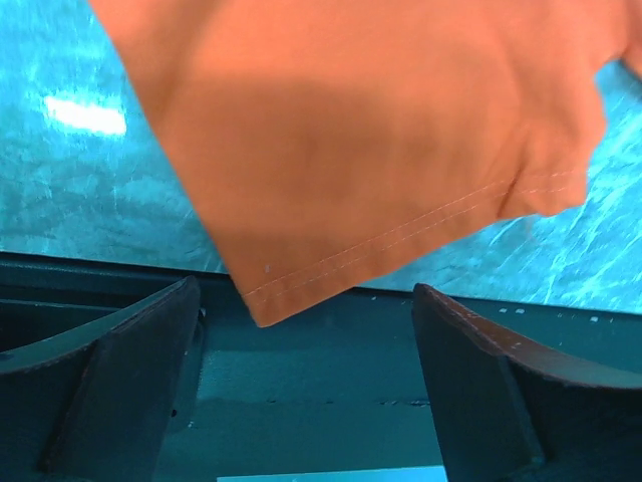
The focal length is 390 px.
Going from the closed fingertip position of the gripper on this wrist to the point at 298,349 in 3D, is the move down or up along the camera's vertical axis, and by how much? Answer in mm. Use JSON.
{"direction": "down", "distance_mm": 33}

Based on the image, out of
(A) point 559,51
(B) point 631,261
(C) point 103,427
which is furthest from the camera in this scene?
(B) point 631,261

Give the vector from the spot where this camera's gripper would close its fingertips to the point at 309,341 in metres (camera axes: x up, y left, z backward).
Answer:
(-0.029, -0.001, -0.037)

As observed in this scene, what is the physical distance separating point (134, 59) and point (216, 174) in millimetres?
44

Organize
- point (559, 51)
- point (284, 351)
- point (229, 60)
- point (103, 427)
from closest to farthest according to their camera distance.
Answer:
point (103, 427) → point (229, 60) → point (559, 51) → point (284, 351)

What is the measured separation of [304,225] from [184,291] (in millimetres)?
53

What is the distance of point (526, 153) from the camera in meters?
0.164

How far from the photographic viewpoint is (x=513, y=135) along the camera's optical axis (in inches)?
6.35

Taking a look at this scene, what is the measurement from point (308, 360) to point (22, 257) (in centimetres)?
12.6

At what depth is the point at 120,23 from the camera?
0.118 metres

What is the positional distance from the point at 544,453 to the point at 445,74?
12.7 cm

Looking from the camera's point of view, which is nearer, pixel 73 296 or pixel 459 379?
pixel 459 379

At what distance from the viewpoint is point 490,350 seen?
0.273 feet

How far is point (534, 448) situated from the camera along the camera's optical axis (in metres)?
0.066

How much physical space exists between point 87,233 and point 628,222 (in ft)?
0.812

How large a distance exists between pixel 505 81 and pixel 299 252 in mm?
105

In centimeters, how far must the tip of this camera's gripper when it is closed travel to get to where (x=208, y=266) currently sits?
4.2

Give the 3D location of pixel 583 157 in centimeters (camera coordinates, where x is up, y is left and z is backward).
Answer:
(3.6, -11.0, -16.2)

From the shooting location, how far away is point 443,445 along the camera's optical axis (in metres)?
0.112

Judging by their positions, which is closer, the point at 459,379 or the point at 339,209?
the point at 459,379

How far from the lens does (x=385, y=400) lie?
8.37 inches

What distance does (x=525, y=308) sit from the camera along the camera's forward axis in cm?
20.7

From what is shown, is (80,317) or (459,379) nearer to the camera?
(459,379)

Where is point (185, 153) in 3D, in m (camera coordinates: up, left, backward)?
(0.032, 0.048, -0.139)

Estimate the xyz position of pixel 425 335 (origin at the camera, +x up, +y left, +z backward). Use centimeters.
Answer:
(-3.1, -3.5, -13.1)

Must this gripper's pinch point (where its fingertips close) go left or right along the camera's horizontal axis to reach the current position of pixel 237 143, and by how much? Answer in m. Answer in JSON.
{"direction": "left", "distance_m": 0.024}

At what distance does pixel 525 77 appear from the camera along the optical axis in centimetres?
15.1
